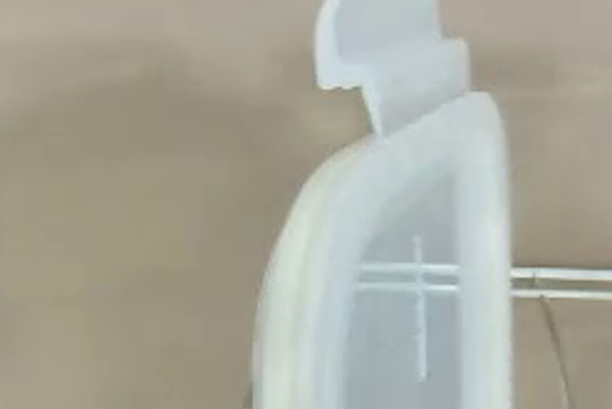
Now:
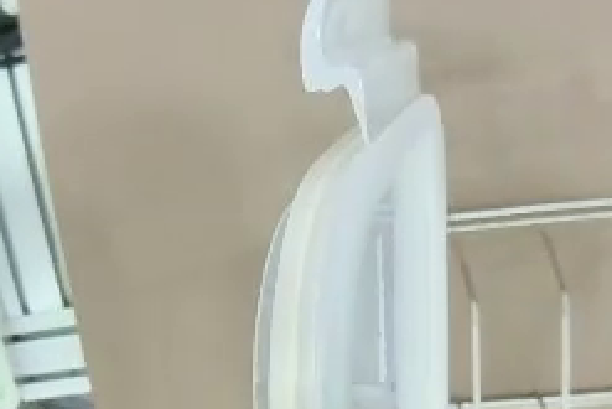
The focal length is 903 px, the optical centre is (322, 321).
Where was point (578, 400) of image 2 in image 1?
out of view
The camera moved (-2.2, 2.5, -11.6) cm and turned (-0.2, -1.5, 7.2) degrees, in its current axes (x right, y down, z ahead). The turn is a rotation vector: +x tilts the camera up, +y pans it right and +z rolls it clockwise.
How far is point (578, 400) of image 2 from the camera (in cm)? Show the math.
In image 1: out of view, so can't triangulate
Estimated depth ~ 40.9 cm
